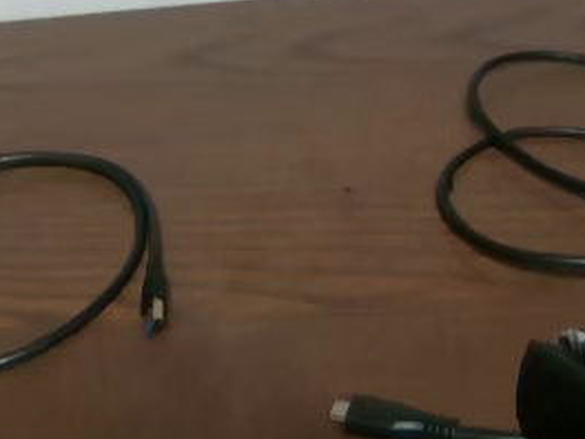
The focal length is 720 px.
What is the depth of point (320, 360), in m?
0.300
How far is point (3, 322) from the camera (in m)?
0.338
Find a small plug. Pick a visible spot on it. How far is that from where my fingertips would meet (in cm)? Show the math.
Where the fingertips would meet: at (188, 373), depth ≈ 9.5 cm
Small plug: at (375, 417), depth ≈ 26.9 cm
Forward = object depth − fingertip depth = 26.9 − 9.5 = 17.4 cm
Right of the fingertips ≈ 6.9 cm
Down from the fingertips ≈ 7.9 cm
Distance = √(forward² + right² + down²) = √(17.4² + 6.9² + 7.9²) = 20.3 cm
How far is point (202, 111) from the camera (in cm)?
47.8
